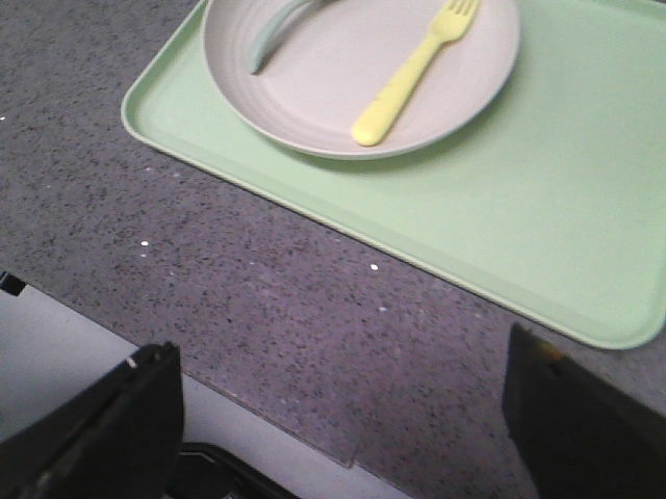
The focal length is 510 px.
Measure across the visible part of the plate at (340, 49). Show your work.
Real size ~ 20.0 cm
Edges: (212, 79), (506, 79)
Size in pixels = 506 - 212 = 294 px
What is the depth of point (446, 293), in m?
0.315
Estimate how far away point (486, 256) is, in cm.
32.1
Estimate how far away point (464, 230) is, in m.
0.329
